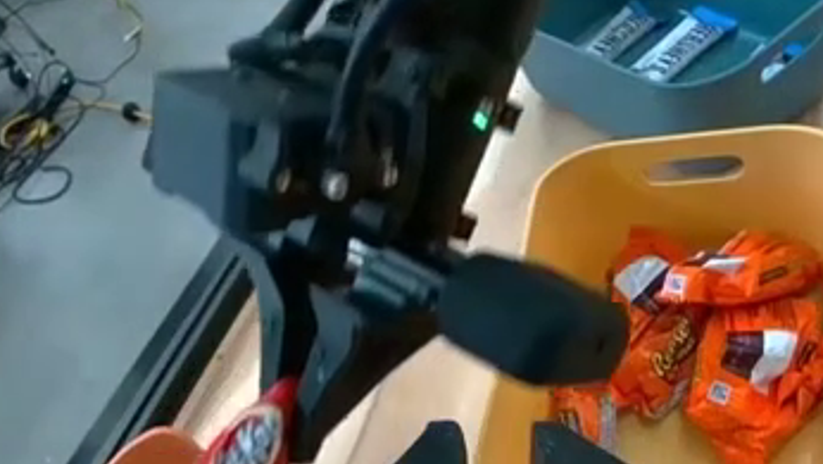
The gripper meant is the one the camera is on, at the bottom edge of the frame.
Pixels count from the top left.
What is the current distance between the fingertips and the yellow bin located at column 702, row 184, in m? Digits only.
0.307
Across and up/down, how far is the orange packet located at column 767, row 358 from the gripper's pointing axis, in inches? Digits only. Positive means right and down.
+5.1, +2.7
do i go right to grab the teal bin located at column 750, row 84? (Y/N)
Y
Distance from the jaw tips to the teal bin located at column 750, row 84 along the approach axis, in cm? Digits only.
31.5
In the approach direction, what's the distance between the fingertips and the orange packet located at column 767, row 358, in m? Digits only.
0.200
